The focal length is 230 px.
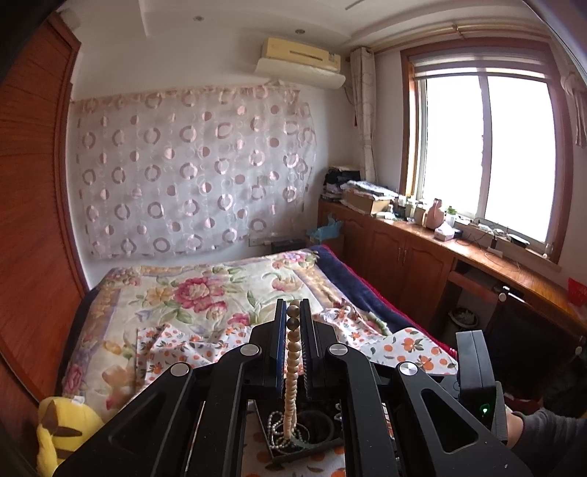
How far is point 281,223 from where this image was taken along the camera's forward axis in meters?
2.215

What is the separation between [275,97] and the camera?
173.8 centimetres

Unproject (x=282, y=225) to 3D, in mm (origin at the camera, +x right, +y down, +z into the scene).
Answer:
(-107, -244, 2226)

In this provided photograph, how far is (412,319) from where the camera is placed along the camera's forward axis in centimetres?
142.0

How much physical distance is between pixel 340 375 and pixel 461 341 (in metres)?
0.147

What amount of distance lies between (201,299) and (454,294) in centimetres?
161.6

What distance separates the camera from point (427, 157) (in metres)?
1.654

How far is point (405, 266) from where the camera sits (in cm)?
145.6

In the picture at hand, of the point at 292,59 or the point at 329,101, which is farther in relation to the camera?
the point at 329,101

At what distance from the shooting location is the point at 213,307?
0.963 metres

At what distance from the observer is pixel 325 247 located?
1.595 metres

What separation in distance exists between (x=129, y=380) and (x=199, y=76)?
2.135 m

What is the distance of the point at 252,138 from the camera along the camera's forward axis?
181.3cm

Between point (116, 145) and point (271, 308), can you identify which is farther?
point (116, 145)

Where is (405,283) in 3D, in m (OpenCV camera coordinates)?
(0.806, 0.243, 1.467)

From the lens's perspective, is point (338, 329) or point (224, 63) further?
point (224, 63)

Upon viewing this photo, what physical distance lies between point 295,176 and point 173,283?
4.911ft

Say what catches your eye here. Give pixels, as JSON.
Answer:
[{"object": "thinner bead strand", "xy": [275, 422]}]
